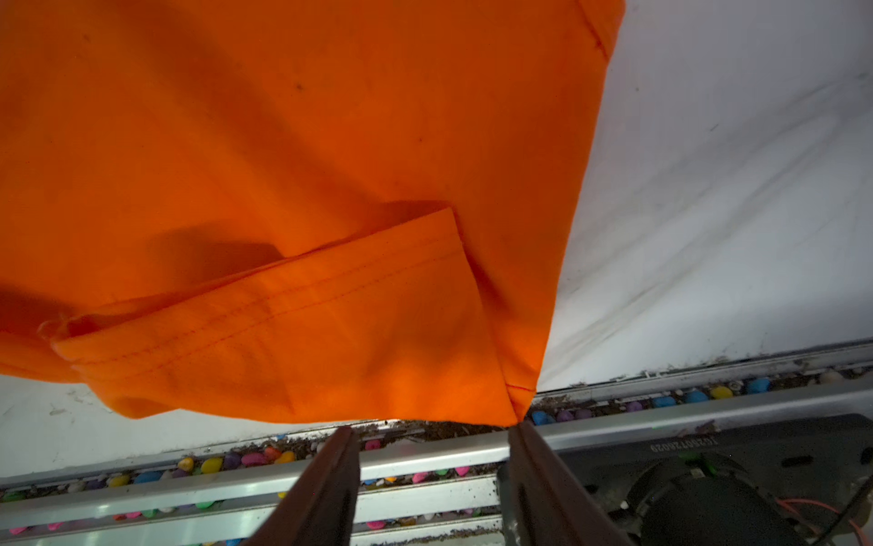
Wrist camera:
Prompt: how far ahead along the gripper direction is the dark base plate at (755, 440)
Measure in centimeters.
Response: 4.6cm

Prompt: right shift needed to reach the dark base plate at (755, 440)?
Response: Yep

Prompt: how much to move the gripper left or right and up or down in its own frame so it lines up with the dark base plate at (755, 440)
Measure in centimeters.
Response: 17.1cm to the right and 6.1cm down

